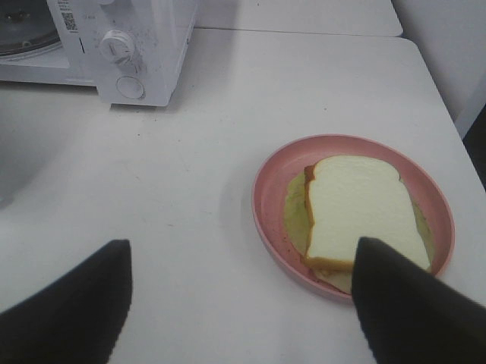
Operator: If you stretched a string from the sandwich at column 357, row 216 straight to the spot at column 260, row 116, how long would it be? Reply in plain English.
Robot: 8.9 inches
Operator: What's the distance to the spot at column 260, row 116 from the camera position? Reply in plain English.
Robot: I'd say 21.3 inches.
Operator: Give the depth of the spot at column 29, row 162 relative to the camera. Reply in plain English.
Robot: I'd say 18.7 inches.
